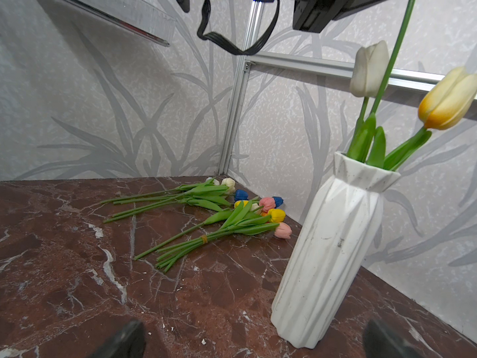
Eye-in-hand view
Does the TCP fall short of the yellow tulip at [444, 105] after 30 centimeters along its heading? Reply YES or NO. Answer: NO.
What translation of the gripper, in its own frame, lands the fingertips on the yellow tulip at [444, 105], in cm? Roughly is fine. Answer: Right by 17 centimeters, up by 7 centimeters, forward by 15 centimeters.
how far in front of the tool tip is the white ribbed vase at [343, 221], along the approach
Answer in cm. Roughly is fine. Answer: About 14 centimeters.
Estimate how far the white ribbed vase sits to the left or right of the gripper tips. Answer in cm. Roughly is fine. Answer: Right by 10 centimeters.
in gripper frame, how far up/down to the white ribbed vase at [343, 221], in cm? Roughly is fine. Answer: Down by 4 centimeters.
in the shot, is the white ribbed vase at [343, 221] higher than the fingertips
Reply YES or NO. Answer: YES.
